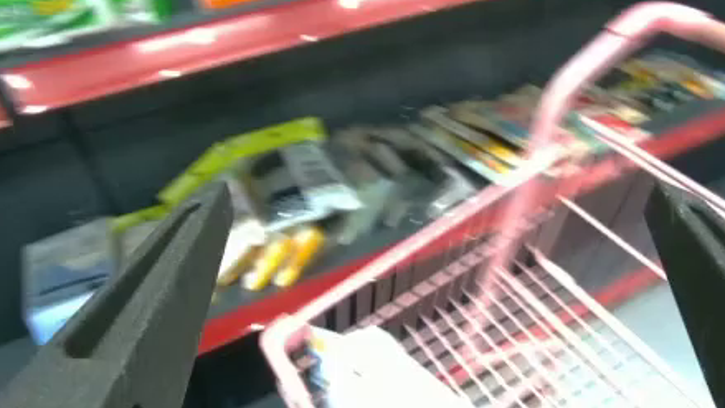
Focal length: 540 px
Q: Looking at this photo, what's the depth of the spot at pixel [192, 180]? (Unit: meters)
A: 0.926 meters.
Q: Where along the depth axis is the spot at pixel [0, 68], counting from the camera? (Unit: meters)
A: 0.496 meters.
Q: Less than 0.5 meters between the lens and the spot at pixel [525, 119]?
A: Nope.
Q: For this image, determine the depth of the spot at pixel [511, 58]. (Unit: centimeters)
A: 112.9 centimeters.
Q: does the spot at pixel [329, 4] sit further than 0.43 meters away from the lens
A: Yep.
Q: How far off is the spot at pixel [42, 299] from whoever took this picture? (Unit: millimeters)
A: 792 millimeters.
